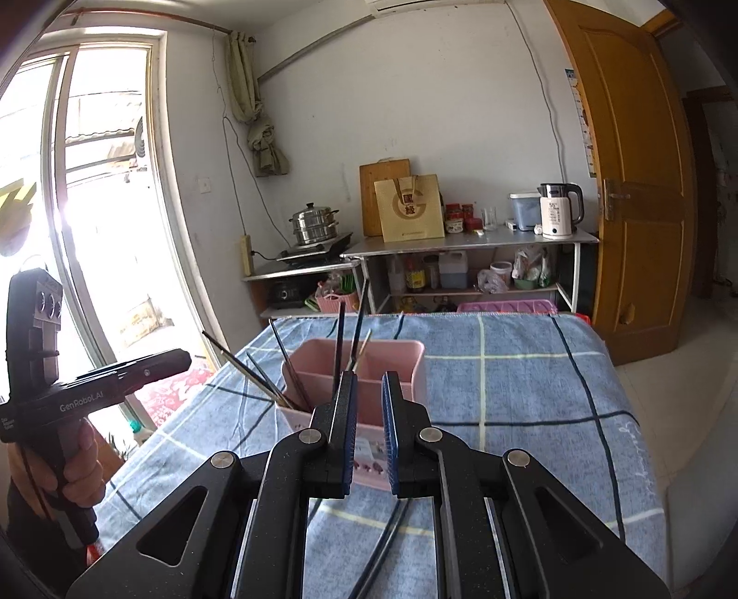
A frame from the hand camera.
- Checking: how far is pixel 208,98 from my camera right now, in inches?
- The depth is 44.0 in.
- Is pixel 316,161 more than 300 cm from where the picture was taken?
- no
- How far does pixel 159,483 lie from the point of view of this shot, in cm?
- I'd estimate 28.4 cm.
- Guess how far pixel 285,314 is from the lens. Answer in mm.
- Pixel 285,314 sits about 1611 mm away.
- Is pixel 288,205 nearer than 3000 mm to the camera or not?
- yes
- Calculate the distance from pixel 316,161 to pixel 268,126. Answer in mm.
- I'd say 435 mm.
